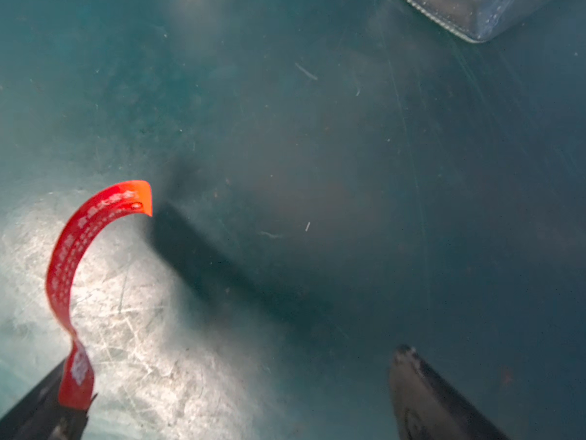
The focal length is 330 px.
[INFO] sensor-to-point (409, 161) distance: 16cm
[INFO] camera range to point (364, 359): 16cm
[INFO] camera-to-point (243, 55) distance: 14cm
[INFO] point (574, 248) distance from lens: 17cm
